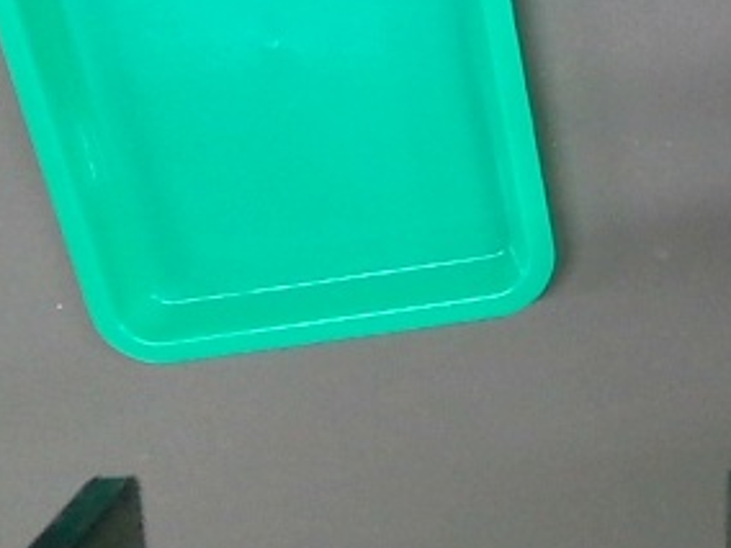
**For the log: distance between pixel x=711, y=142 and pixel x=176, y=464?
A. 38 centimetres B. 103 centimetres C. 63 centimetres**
A.

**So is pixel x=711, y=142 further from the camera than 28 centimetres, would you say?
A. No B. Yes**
B.

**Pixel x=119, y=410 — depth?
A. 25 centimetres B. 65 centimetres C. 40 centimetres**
B.

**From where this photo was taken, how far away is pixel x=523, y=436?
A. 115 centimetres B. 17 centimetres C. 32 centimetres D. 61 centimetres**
D.

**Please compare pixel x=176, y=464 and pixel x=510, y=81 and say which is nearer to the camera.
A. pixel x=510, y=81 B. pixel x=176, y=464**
A.

